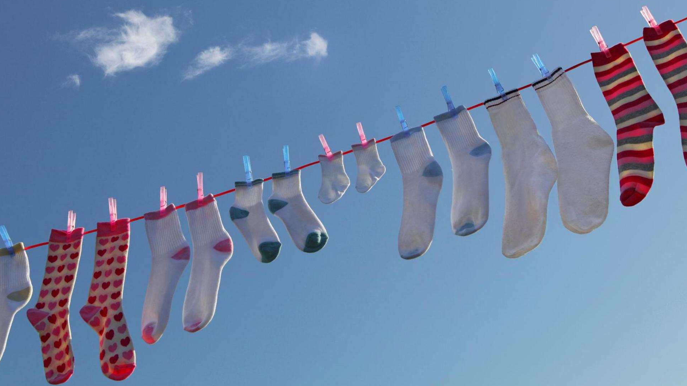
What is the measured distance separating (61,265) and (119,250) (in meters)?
0.37

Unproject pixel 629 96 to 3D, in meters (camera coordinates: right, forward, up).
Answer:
(1.55, 3.57, 0.52)

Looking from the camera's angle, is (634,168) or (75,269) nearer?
(634,168)

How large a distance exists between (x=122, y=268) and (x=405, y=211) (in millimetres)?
1756

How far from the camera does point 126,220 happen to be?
415 centimetres

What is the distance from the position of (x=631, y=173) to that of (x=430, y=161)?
3.61ft

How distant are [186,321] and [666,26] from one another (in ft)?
10.3

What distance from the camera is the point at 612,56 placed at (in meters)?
3.65

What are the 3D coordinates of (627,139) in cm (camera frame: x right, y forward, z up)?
(151, 350, 28)

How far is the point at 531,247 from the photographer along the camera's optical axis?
10.9 feet

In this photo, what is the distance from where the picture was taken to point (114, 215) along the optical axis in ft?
13.7

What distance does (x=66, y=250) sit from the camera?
411 centimetres

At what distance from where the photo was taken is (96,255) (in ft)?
13.3

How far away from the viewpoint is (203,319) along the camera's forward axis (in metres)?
3.77

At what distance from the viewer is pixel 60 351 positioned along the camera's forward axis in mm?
3783

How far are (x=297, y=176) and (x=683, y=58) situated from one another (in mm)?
2274

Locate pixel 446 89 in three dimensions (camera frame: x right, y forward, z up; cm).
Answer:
(60, 386, 61)

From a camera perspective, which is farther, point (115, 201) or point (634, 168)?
point (115, 201)

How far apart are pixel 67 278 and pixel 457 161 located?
2.46 meters

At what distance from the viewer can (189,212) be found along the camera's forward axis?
161 inches

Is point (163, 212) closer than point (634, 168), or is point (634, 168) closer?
point (634, 168)
